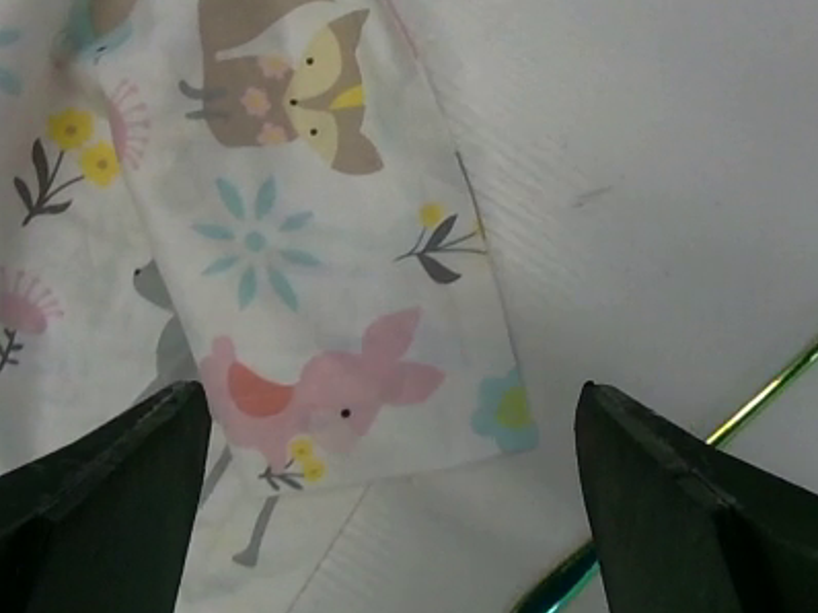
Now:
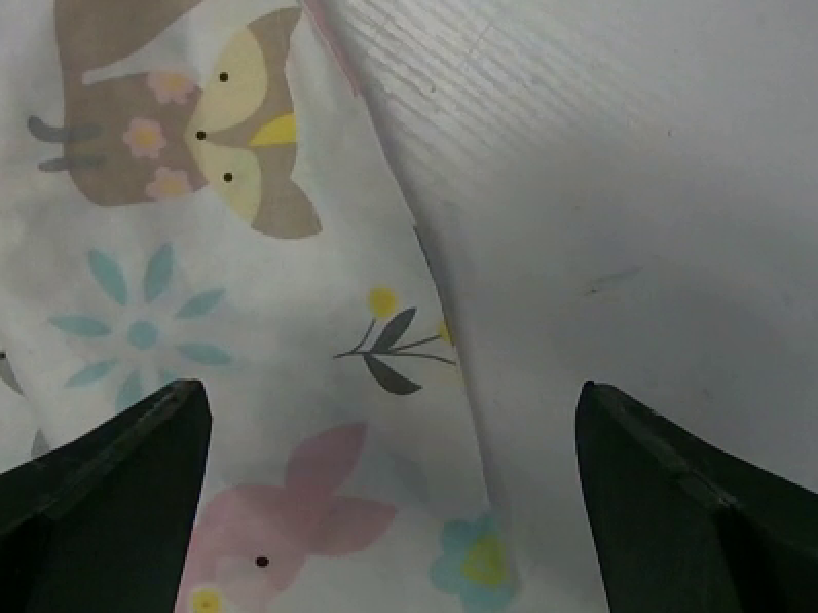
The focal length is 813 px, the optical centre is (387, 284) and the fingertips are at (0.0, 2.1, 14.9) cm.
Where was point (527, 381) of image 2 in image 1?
[537, 270]
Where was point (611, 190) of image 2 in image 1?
[588, 132]
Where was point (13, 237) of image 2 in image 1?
[165, 165]
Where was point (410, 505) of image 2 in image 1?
[455, 367]
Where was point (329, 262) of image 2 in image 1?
[390, 189]
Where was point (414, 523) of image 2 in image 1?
[458, 381]
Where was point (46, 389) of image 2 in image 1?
[187, 276]
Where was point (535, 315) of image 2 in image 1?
[541, 220]
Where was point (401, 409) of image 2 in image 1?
[446, 294]
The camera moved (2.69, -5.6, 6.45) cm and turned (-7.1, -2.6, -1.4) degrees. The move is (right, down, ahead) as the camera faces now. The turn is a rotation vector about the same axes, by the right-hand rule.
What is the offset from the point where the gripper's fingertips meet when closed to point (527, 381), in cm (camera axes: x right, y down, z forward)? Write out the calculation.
Same point in image 1: (537, 270)
Lens distortion: small
With the camera's turn undone = (537, 270) rotated by (7.1, 2.6, 1.4) degrees = (579, 172)
Disparity in y = 172 - 381 = -209 px
Pixels from centre = 172 - 284 = -112 px
Depth = (focal length · move down - pixels from centre · move ahead) / disparity = (813 · (-5.6) - (-112) · 6.45) / (-209) = (-4552.8 - (-722.4)) / (-209) = -3830.4 / (-209) = 18.3 cm
Right of the camera = (x - centre x) · depth / focal length = (527 - 387) · 18.3 / 813 = 3.2 cm
Down from the camera = (y - centre y) · depth / focal length = (381 - 284) · 18.3 / 813 = 2.2 cm
From the fingertips = (right, down, depth) - fingertips = (3.2, 2.2, 18.3) - (0.0, 2.1, 14.9) = (3.2, 0.1, 3.4) cm
Between the fingers? no
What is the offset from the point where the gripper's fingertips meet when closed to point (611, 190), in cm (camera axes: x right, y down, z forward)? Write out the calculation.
Same point in image 1: (588, 132)
Lens distortion: small
With the camera's turn undone = (588, 132) rotated by (7.1, 2.6, 1.4) degrees = (640, 28)
Disparity in y = 28 - 190 = -162 px
Pixels from centre = 28 - 284 = -256 px
Depth = (focal length · move down - pixels from centre · move ahead) / disparity = (813 · (-5.6) - (-256) · 6.45) / (-162) = (-4552.8 - (-1651.2)) / (-162) = -2901.6 / (-162) = 17.9 cm
Right of the camera = (x - centre x) · depth / focal length = (611 - 387) · 17.9 / 813 = 4.9 cm
Down from the camera = (y - centre y) · depth / focal length = (190 - 284) · 17.9 / 813 = -2.1 cm
From the fingertips = (right, down, depth) - fingertips = (4.9, -2.1, 17.9) - (0.0, 2.1, 14.9) = (4.9, -4.2, 3.0) cm
Between the fingers? no
